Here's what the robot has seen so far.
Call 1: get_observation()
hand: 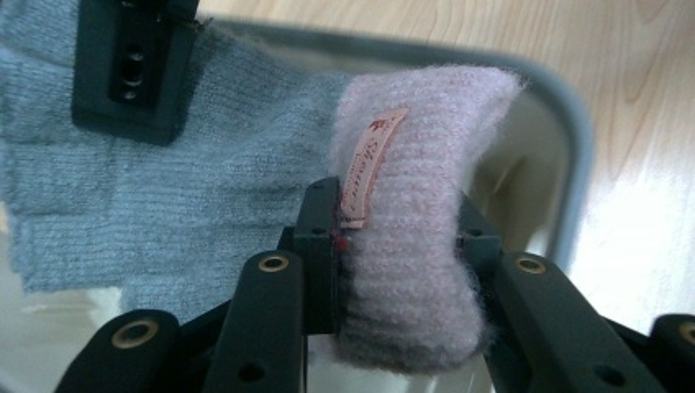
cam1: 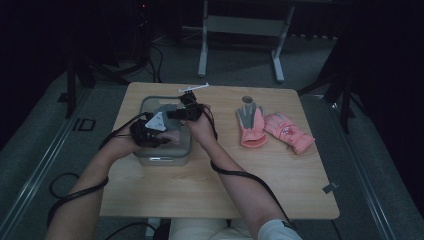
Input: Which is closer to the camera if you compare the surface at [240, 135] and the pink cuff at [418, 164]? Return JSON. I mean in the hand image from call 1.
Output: {"value": "pink cuff at [418, 164]"}
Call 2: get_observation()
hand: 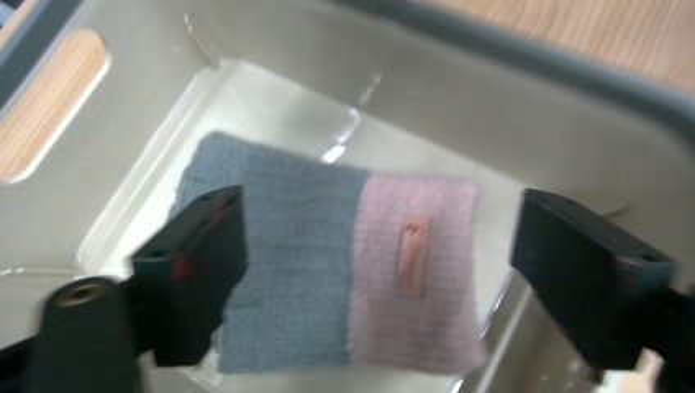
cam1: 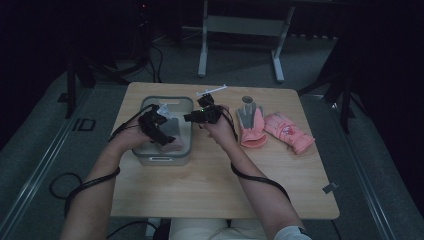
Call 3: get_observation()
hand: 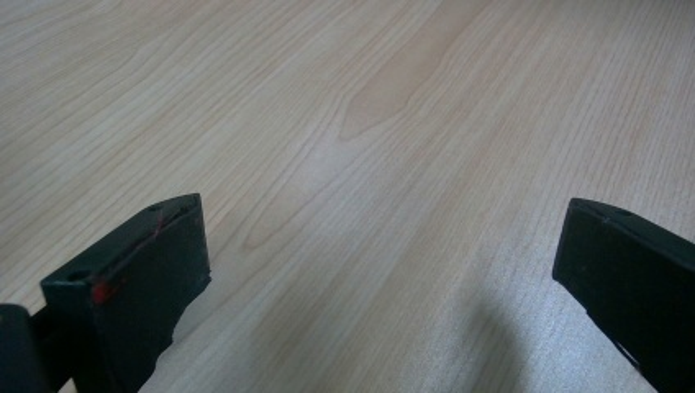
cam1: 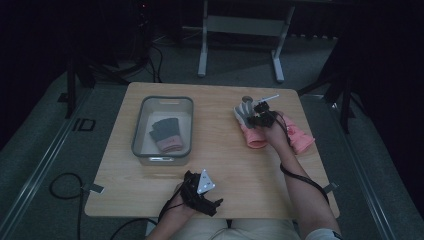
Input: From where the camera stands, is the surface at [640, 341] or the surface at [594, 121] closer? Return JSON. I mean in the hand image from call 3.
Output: {"value": "surface at [640, 341]"}
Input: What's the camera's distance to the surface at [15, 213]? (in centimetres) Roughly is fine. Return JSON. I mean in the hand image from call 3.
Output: {"value_cm": 14}
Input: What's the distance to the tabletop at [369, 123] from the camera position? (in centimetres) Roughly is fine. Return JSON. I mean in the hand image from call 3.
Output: {"value_cm": 15}
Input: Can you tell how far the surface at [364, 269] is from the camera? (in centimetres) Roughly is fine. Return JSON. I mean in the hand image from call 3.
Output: {"value_cm": 12}
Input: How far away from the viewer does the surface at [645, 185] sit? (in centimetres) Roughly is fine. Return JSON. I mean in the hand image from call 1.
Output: {"value_cm": 19}
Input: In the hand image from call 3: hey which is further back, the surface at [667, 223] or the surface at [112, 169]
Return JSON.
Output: {"value": "surface at [112, 169]"}
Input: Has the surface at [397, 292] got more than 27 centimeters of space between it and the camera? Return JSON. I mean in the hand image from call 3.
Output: {"value": false}
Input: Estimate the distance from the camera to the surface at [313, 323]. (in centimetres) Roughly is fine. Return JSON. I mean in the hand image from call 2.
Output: {"value_cm": 16}
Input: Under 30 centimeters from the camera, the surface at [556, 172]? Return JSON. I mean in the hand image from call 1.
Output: {"value": true}
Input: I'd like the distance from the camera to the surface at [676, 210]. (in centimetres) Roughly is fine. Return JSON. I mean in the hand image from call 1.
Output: {"value_cm": 18}
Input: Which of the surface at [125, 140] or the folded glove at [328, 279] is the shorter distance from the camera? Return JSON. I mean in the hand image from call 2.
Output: {"value": "folded glove at [328, 279]"}
